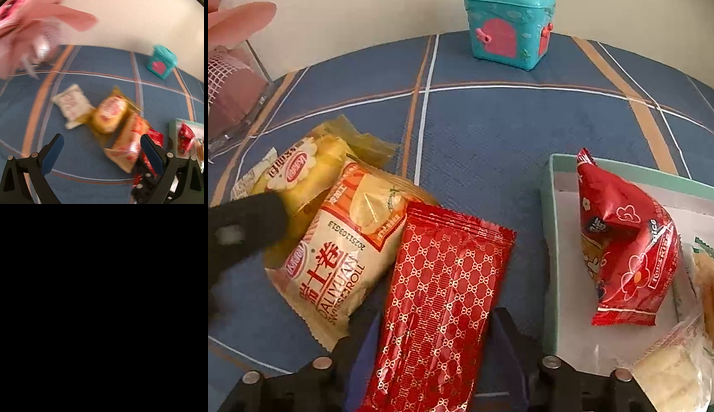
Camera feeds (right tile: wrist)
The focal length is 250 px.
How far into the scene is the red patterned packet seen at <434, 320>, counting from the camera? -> Approximately 10.4 cm.
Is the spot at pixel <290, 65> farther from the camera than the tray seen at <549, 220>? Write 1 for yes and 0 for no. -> 1
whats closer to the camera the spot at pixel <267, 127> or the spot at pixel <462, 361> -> The spot at pixel <462, 361>.
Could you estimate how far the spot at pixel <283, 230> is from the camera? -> Approximately 7.6 cm.
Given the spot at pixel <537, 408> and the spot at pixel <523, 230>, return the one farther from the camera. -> The spot at pixel <523, 230>.
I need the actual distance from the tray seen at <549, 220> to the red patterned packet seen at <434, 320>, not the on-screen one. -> Approximately 7.3 cm.
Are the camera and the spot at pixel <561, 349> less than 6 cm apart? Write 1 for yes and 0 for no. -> 0
